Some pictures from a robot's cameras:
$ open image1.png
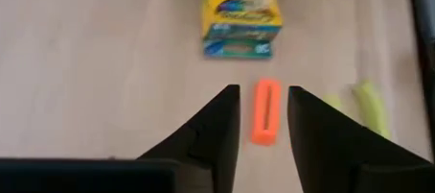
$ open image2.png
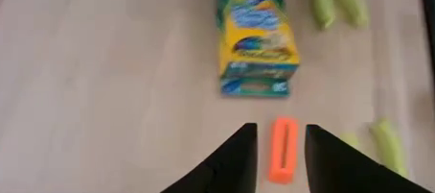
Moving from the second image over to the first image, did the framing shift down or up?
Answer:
Down
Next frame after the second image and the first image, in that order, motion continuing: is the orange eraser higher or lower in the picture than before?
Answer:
Higher
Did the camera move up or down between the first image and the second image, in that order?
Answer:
Up
